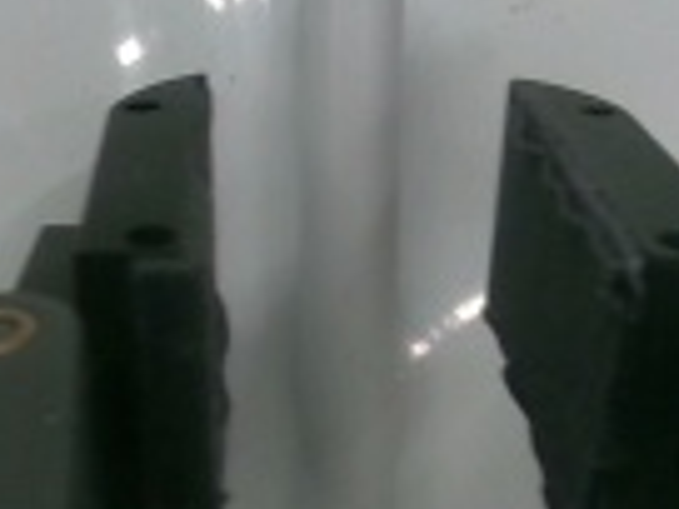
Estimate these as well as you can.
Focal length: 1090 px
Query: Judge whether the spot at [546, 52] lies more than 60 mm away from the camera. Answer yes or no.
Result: Yes
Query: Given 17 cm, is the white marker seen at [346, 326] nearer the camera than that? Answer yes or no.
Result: Yes
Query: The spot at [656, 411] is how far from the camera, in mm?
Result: 81
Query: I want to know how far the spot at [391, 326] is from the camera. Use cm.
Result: 11.1
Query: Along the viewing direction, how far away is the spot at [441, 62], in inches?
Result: 4.9
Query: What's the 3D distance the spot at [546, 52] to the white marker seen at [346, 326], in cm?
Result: 4.4
